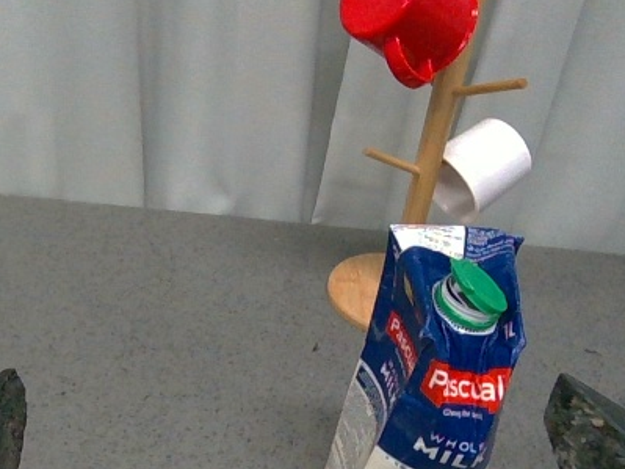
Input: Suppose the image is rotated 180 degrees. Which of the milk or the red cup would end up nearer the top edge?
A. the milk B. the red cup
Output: A.
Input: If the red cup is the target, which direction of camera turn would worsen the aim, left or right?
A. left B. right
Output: A.
